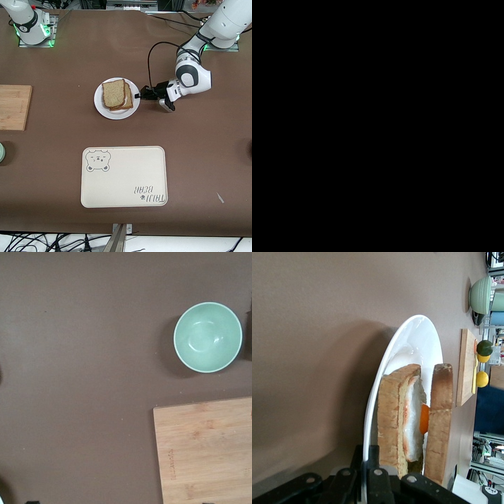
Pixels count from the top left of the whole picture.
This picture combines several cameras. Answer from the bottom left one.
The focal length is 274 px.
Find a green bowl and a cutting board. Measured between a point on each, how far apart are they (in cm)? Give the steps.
Green bowl: pixel (207, 336), depth ≈ 51.4 cm
Cutting board: pixel (217, 452), depth ≈ 55.7 cm
Gap in the image plane ≈ 22.6 cm
Depth gap = 55.7 − 51.4 = 4.3 cm
Distance = √(gap in the image plane² + depth gap²) = √(22.6² + 4.3²) = 23.0 cm
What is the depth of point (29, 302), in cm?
51.7
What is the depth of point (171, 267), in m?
0.503
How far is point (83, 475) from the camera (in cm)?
58.2
